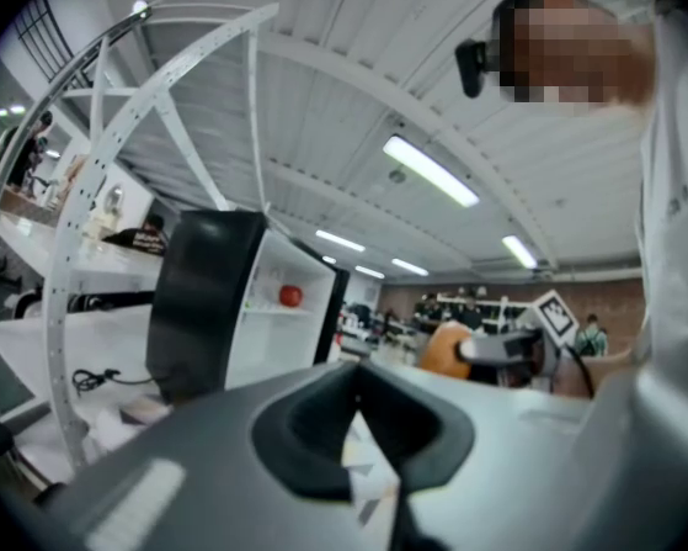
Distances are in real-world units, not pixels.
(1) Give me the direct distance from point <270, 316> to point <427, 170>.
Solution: 179 cm
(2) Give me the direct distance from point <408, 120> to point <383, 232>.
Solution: 273 cm
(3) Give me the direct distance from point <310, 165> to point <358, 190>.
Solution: 85 cm
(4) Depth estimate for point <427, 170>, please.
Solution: 152 cm
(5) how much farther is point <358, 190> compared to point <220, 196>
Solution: 207 cm
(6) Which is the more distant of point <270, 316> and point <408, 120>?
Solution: point <408, 120>
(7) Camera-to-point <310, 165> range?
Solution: 252 cm
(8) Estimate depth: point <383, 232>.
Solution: 406 cm
